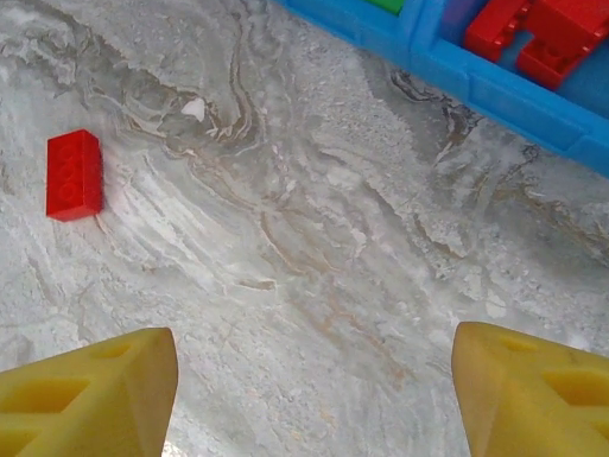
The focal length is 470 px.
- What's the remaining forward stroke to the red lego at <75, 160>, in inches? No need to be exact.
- About 10 inches.
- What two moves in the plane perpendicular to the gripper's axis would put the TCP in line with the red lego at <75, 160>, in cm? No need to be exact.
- 18 centimeters left / 7 centimeters down.
